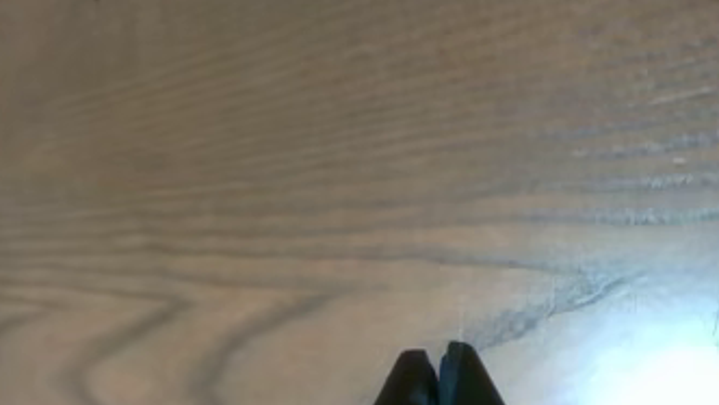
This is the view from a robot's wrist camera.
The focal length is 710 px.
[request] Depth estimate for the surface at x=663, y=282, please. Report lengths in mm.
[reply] 192 millimetres
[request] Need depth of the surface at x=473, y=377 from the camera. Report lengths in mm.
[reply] 84 millimetres
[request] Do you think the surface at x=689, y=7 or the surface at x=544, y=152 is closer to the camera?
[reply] the surface at x=689, y=7
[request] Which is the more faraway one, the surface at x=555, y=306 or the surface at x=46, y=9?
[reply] the surface at x=46, y=9
